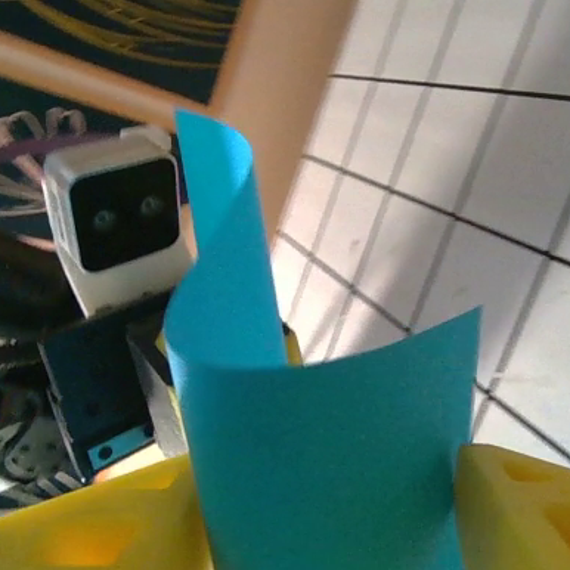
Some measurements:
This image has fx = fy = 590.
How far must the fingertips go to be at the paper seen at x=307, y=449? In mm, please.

23 millimeters.

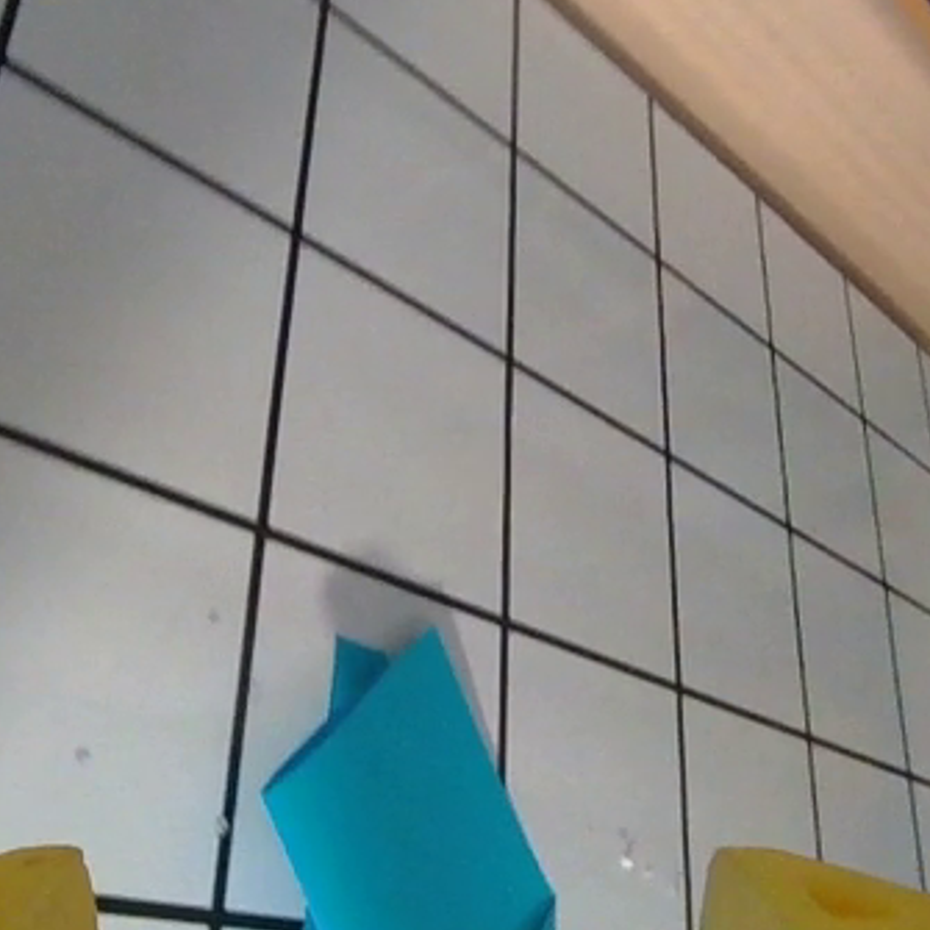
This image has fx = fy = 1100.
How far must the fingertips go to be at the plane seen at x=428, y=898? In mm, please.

214 millimeters.

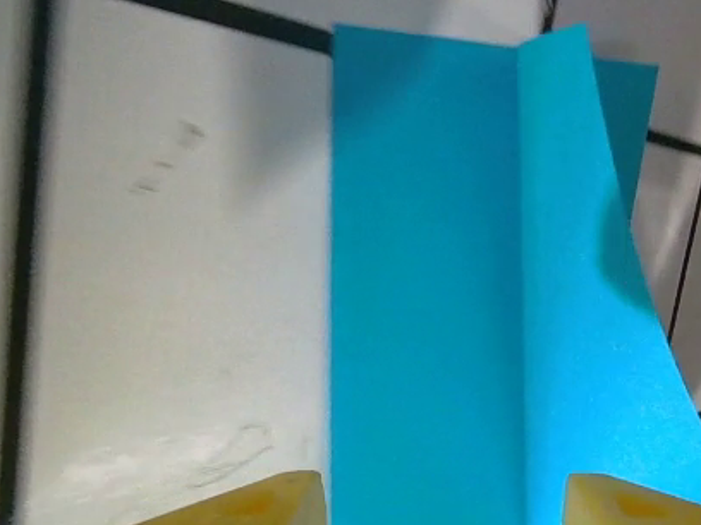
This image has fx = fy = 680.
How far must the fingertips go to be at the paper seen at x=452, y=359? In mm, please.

58 millimeters.

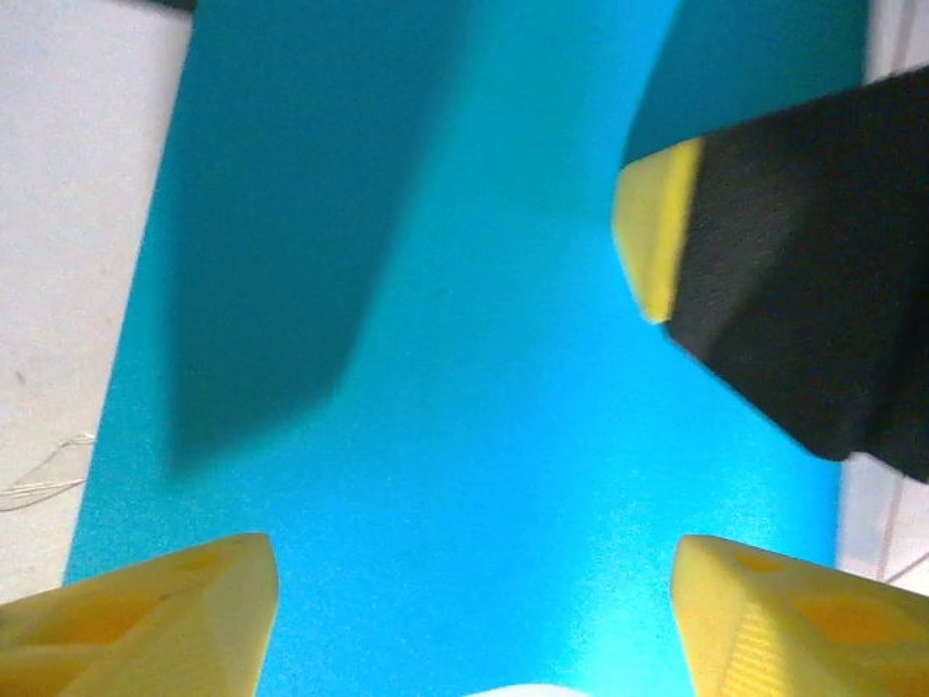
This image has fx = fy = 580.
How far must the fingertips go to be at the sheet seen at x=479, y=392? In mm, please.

44 millimeters.

